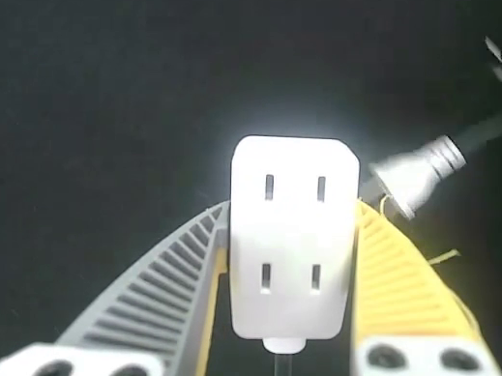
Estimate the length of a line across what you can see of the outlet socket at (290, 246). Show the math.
True span ≈ 6.3 cm
Opposite edges: (285, 354), (297, 138)
Span in pixels = √((297 - 285)² + (354 - 138)²) = 216 px
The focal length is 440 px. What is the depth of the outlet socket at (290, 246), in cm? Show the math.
Distance = focal length × true span / span in pixels = 440 × 6.3 / 216 = 12.8 cm
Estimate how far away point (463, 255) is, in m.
0.216
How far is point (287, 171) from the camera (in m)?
0.114
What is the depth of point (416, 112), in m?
0.193
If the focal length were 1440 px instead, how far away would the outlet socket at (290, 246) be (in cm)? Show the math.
Distance = focal length × true span / span in pixels = 1440 × 6.3 / 216 = 42.0 cm
